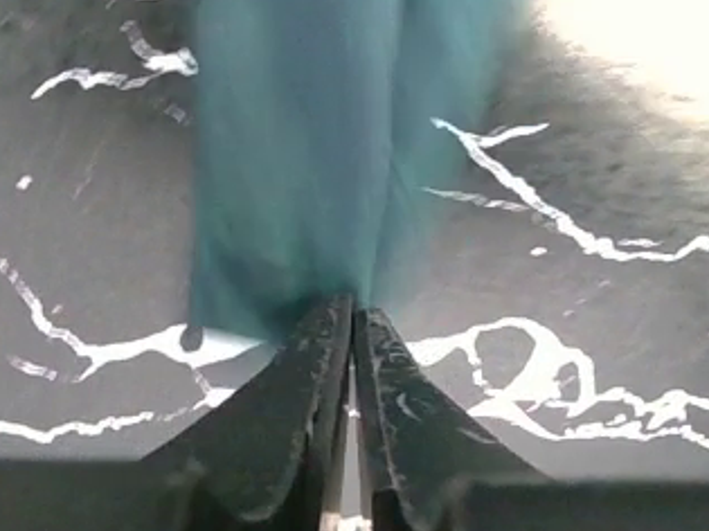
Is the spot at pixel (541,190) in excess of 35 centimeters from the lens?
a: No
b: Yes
a
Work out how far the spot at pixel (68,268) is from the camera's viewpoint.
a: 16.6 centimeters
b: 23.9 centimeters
a
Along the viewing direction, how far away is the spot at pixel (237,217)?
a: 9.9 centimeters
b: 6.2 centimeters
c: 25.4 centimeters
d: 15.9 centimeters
d
